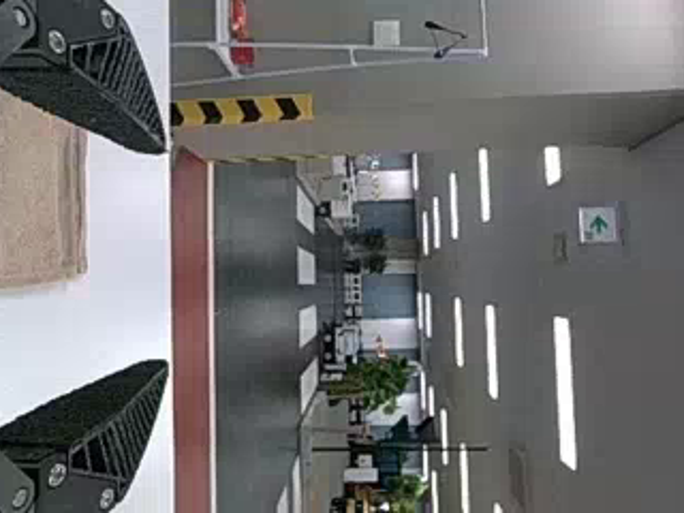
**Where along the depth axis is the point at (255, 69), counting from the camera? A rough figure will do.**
2.21 m.

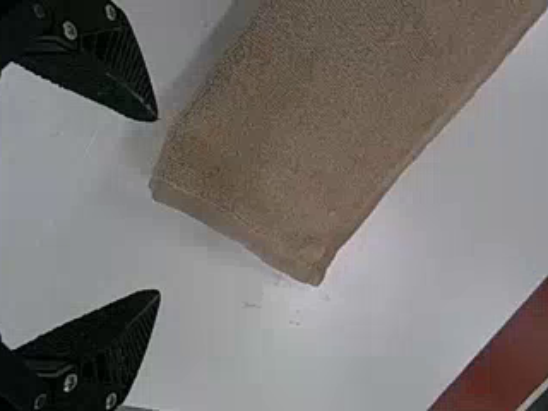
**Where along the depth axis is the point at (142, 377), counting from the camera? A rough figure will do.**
0.33 m.

